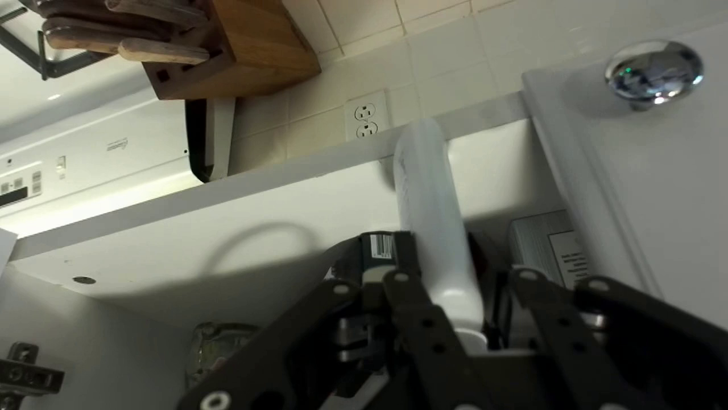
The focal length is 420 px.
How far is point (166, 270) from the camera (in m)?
0.32
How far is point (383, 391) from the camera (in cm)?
8.7
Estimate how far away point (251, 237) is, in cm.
29.1
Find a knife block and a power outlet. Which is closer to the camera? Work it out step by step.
Knife block: pixel (261, 60), depth ≈ 52.1 cm
Power outlet: pixel (365, 109), depth ≈ 66.2 cm
Comparison: 52.1 < 66.2
Closer: knife block
